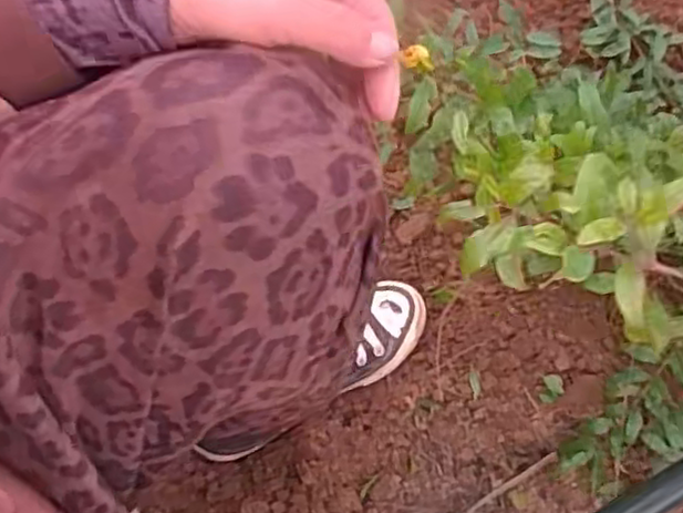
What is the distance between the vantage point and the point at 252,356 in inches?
13.02

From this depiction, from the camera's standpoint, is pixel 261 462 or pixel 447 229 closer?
pixel 261 462

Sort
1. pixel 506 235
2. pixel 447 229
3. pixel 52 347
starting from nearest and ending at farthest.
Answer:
pixel 506 235
pixel 52 347
pixel 447 229

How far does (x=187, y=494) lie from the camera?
643 mm

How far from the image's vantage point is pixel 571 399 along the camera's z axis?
0.654m

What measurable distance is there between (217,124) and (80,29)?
0.072 m

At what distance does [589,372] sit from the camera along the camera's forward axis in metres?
0.659

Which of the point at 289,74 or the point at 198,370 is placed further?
the point at 198,370

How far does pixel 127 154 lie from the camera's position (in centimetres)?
29.4

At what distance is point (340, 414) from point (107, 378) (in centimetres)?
35.7

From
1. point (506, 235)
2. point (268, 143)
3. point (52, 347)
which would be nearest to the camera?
point (506, 235)

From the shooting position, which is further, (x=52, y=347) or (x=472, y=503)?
(x=472, y=503)

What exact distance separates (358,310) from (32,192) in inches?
5.57

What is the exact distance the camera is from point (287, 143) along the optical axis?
0.956 ft

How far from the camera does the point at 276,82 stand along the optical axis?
298 millimetres

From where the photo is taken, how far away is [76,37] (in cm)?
31.8

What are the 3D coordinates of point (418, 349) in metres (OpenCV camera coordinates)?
(0.074, 0.088, 0.695)

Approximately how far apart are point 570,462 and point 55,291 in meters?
0.477

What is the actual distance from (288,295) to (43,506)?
152 millimetres

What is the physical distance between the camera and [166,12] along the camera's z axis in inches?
12.00

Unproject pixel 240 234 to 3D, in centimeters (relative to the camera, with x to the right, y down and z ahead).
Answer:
(-3.7, -0.7, 29.5)

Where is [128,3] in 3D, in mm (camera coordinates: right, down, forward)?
(-76, -92, 305)
